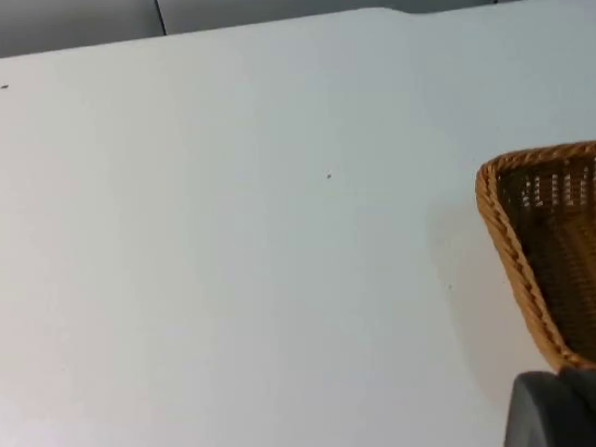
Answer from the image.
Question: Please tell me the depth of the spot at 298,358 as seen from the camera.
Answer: 46.5 cm

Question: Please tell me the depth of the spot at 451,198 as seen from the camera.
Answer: 55.2 cm

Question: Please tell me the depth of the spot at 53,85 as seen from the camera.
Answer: 72.0 cm

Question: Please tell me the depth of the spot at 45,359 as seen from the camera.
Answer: 48.6 cm

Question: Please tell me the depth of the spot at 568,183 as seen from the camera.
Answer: 50.4 cm

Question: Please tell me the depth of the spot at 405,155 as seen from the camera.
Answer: 59.6 cm

